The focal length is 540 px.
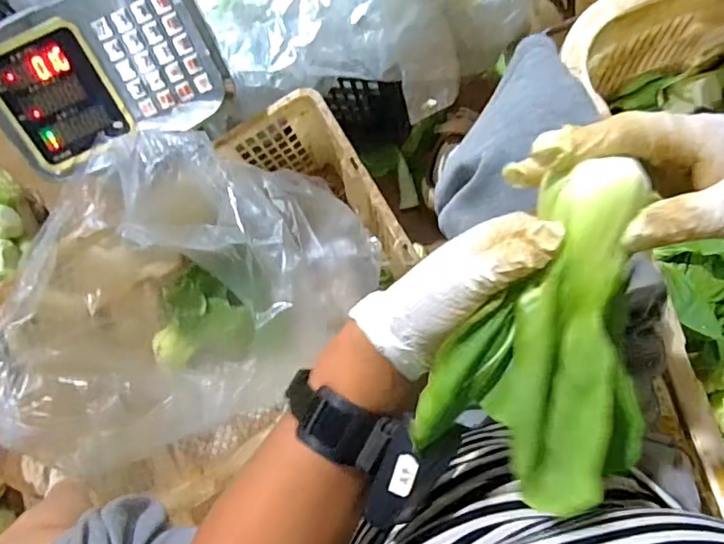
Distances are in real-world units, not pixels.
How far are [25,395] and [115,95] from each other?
1.086 feet

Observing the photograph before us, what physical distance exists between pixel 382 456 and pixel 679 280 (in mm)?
505

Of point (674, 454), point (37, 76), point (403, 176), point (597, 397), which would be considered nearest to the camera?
point (597, 397)

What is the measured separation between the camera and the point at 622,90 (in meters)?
0.659

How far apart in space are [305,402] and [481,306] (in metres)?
0.122

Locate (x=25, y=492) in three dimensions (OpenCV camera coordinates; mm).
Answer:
(-543, 359, 875)

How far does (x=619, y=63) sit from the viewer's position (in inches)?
23.86

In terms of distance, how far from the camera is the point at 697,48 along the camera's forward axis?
2.065ft

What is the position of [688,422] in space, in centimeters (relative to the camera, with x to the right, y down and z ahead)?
(28.5, 13.1, 45.2)

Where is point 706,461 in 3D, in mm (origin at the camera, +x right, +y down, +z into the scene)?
(298, 163, 444)

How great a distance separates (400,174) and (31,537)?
26.40 inches

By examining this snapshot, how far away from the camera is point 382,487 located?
307mm

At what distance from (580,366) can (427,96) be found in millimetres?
535

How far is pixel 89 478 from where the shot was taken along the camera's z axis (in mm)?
623

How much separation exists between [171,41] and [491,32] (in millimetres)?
379

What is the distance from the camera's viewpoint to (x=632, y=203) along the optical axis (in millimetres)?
246

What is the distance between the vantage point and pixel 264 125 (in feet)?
2.220

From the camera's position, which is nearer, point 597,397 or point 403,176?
point 597,397

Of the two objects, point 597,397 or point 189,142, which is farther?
point 189,142

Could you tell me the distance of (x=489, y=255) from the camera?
0.272m

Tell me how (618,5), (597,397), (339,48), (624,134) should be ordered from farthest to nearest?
(339,48) > (618,5) > (624,134) > (597,397)

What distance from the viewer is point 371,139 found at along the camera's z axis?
869 millimetres

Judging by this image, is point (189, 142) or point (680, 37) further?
point (680, 37)
